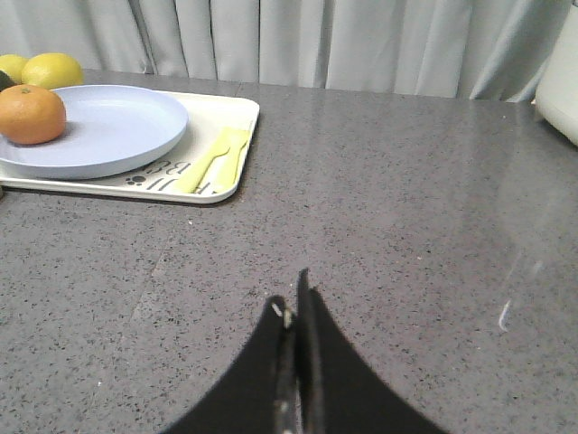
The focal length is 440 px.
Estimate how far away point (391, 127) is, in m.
0.632
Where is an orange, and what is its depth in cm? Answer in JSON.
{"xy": [32, 112], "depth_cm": 48.6}
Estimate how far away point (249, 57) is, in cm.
73.4
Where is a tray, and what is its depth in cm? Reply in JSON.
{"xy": [211, 112], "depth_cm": 63.1}
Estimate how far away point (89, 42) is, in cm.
74.4
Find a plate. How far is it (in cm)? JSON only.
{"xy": [121, 127], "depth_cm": 57.8}
